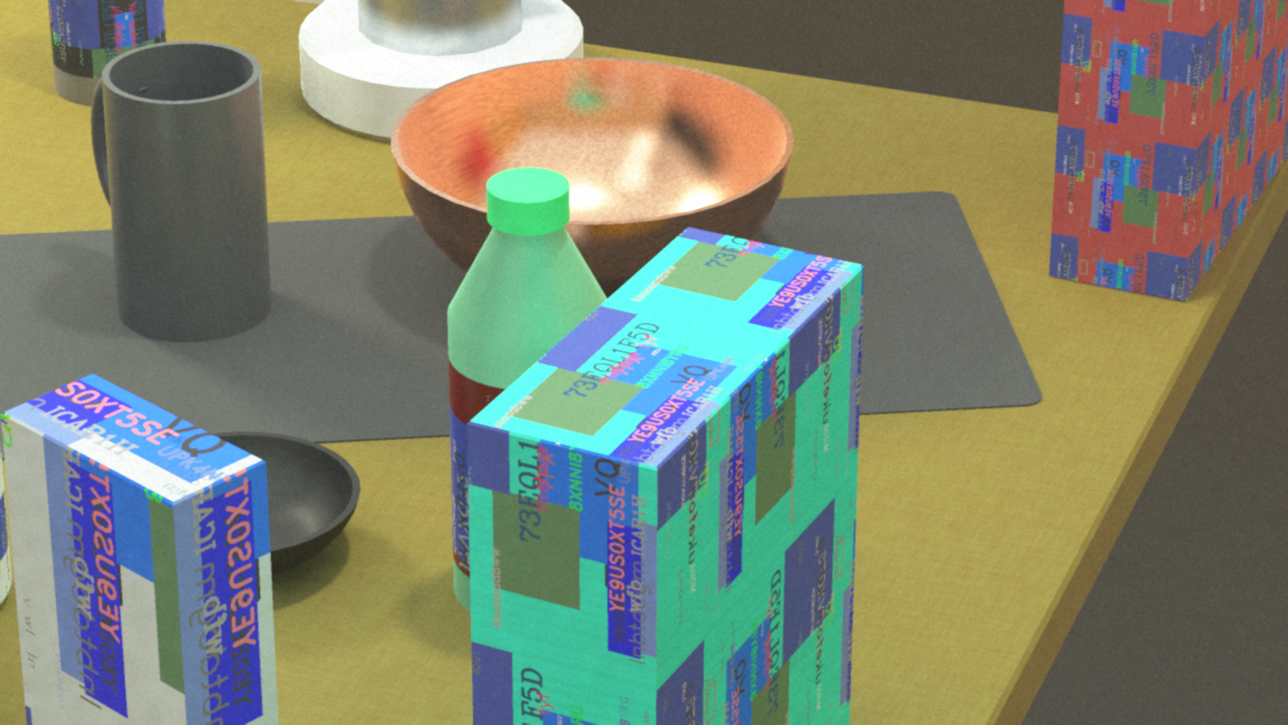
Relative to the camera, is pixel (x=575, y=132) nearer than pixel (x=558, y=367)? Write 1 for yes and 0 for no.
0
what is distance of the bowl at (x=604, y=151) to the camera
1.76 m
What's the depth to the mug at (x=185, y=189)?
1.63 m
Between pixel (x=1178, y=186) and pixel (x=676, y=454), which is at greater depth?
pixel (x=1178, y=186)
